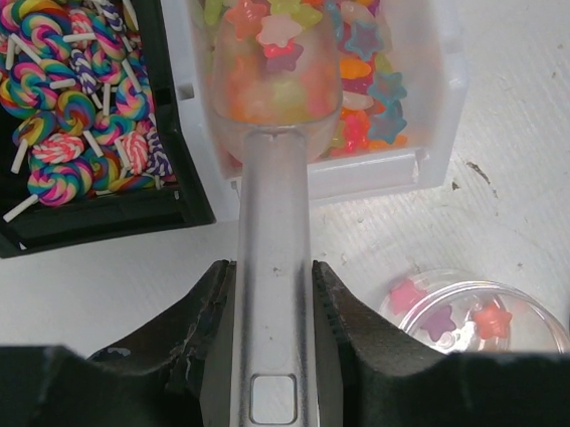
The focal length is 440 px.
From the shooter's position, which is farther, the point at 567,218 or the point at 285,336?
the point at 567,218

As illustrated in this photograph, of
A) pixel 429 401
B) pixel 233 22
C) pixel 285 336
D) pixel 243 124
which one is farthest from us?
pixel 233 22

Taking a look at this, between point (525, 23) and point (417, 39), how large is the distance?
0.10 m

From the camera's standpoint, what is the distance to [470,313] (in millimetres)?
242

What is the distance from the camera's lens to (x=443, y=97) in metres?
0.19

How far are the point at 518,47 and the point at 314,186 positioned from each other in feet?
0.50

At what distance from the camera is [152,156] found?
0.24m

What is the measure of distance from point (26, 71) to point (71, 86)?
0.02m

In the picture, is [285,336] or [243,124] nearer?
[285,336]

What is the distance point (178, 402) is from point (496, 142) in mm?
248

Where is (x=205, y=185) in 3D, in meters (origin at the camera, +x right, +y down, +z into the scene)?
(-0.038, -0.013, 0.207)

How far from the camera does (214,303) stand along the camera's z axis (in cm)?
10.3

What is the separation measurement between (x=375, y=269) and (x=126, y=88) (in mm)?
177

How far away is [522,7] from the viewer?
255mm

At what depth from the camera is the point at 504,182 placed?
256 millimetres

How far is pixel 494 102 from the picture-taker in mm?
256

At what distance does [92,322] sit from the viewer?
263 mm

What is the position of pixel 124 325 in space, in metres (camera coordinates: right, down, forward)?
(-0.098, 0.068, 0.263)

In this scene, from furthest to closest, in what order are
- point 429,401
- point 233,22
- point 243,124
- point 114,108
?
point 114,108 > point 233,22 > point 243,124 > point 429,401

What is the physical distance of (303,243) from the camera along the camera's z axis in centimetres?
14.3

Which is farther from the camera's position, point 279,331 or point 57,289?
point 57,289

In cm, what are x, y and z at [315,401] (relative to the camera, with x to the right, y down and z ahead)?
(0.8, 4.9, 11.4)

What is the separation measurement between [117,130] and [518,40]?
9.37 inches
